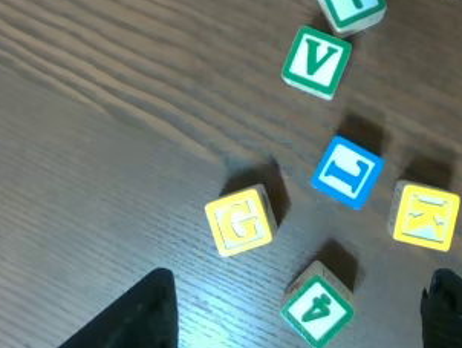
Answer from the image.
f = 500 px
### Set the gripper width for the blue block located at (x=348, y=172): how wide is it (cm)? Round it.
3 centimetres.

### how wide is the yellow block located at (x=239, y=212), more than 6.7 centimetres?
No.

